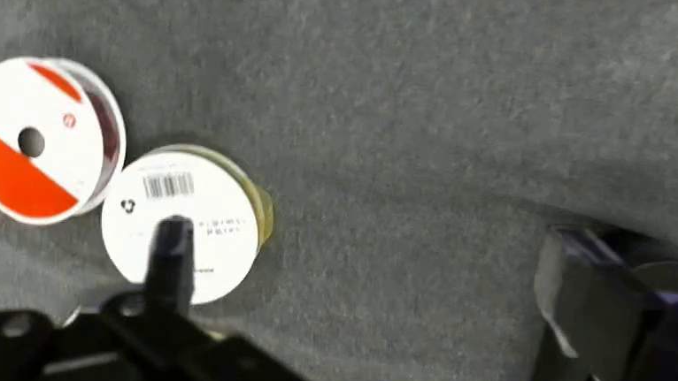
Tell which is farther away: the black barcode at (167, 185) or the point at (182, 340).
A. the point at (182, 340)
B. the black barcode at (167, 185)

B

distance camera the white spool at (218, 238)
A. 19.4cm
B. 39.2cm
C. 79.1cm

B

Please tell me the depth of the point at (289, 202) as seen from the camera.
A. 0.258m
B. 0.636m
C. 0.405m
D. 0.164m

C

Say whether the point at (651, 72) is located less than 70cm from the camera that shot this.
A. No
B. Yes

B

